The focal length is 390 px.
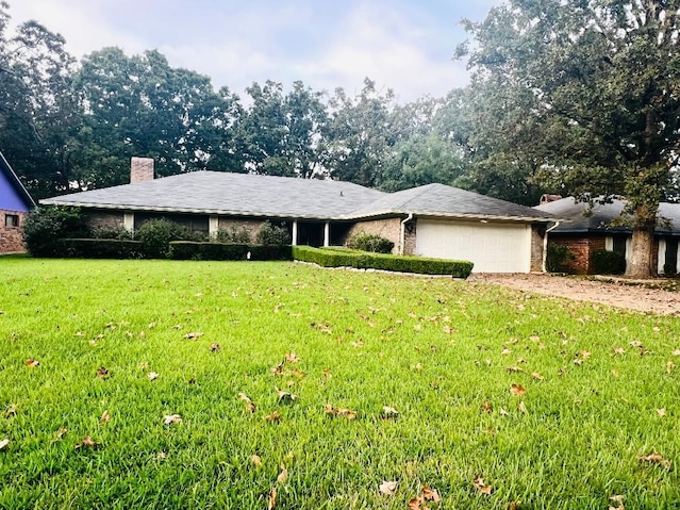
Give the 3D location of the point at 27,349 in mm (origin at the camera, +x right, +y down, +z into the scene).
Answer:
(-2947, 892, 3708)

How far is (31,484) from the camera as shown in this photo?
192 cm

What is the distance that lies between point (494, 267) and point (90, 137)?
30.7 m

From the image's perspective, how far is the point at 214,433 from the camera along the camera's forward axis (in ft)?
7.84

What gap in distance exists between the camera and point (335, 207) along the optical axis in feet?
69.9

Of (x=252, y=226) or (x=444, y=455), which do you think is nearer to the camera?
(x=444, y=455)

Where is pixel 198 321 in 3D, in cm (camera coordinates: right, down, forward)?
(-184, 86, 511)

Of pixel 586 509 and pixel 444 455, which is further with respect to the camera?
pixel 444 455

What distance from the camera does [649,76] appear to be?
12.7m

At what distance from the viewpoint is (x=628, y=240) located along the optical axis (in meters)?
19.2

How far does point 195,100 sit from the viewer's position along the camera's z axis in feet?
117

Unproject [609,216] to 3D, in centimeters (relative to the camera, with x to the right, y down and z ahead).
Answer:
(1340, -191, 1963)

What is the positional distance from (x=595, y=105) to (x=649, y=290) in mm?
6943

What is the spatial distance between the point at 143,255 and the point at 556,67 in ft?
58.5

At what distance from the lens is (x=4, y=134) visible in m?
28.5

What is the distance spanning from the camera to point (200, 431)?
7.90ft

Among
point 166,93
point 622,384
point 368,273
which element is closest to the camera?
point 622,384

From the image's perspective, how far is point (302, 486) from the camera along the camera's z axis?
196 cm

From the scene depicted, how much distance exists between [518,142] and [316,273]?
1129 cm

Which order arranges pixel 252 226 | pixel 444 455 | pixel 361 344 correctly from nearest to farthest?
pixel 444 455 → pixel 361 344 → pixel 252 226

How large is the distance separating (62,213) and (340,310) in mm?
15044

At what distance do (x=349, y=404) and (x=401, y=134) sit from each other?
39.3 m

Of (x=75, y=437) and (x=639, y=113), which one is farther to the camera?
(x=639, y=113)
